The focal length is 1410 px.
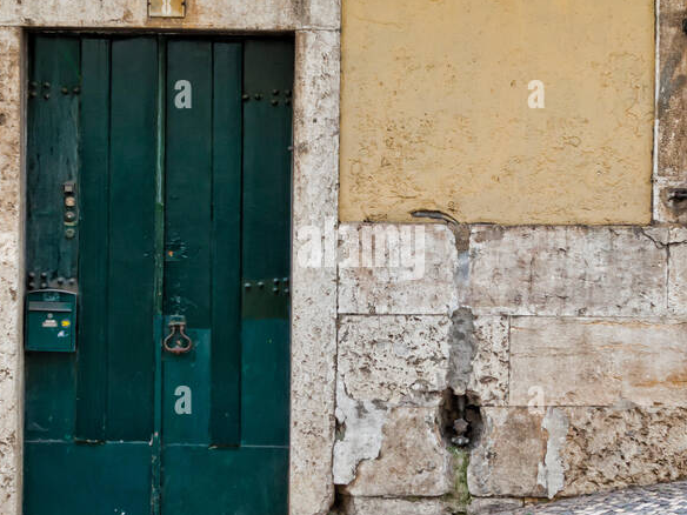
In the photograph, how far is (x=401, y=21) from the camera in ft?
25.3

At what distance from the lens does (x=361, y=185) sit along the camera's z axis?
7719mm

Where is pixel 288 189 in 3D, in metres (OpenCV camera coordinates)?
(-0.30, -0.37, 7.87)

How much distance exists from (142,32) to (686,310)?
11.0 feet

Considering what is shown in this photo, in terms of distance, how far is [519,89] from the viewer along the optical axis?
7741 mm

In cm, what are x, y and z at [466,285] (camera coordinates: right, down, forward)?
(67, 15, 772)

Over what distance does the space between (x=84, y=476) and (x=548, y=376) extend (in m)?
2.64

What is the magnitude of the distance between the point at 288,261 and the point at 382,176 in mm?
711

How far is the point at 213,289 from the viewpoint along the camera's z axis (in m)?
7.85

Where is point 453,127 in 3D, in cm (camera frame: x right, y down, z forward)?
(60, -71, 773)

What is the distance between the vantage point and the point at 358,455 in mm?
7683

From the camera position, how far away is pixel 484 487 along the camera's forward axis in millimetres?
7696

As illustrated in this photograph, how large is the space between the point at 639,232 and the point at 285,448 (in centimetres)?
230

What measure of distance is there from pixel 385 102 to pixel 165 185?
1297 mm

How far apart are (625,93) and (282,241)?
6.73 feet

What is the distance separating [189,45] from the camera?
783 centimetres

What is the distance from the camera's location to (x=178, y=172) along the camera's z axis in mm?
7848

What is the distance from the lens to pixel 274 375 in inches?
309
